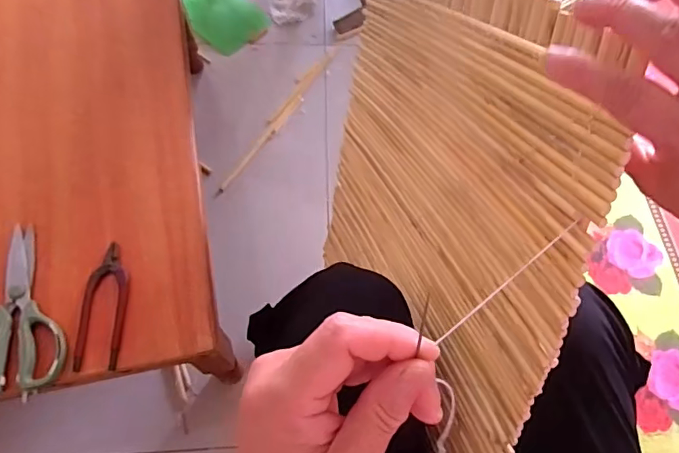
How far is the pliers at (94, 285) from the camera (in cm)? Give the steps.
Opposite edges: (115, 242), (74, 373)
Actual size parallel to the image plane ≈ 16.3 cm
Size in the image = sqrt((115 - 74)^2 + (373 - 242)^2) = 137 px
Focal length ≈ 510 px
Depth = focal length * actual size / size in the image = 510 * 16.3 / 137 = 60.7 cm
